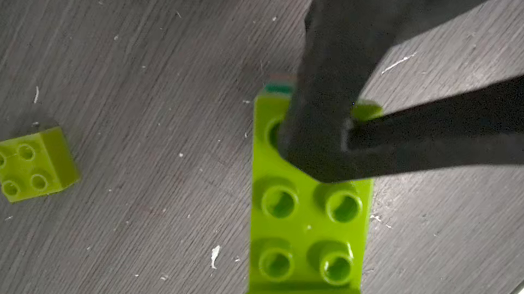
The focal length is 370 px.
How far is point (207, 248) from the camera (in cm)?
23.4
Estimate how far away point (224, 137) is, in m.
0.215
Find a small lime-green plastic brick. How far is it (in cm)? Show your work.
Pixel: (31, 161)
Opposite edges: (25, 136), (40, 195)
Span in the image = √((40 − 25)² + (195 − 136)²) = 61 px
Physical span ≈ 3.1 cm
Depth = focal length × physical span ÷ span in the image = 370 × 3.1 ÷ 61 = 18.8 cm
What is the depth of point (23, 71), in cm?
20.2
